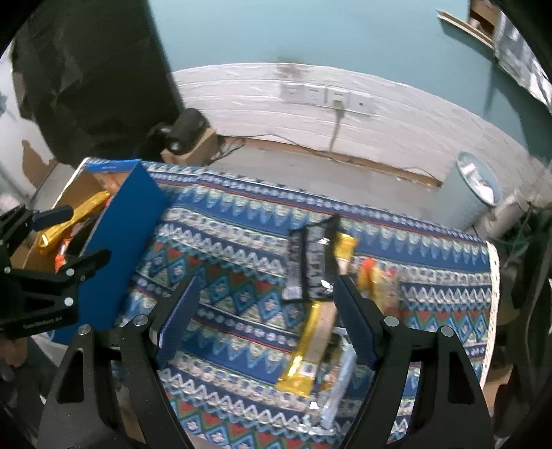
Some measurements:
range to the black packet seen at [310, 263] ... 24 centimetres
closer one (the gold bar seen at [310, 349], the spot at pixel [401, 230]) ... The gold bar seen at [310, 349]
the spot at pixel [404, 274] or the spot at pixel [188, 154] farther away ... The spot at pixel [188, 154]
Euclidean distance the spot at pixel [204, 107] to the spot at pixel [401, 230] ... 94 centimetres
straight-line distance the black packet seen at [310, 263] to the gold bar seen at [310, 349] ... 10 centimetres
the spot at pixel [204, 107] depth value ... 86 centimetres
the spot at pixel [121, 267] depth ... 27 centimetres
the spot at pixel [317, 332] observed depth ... 22 centimetres
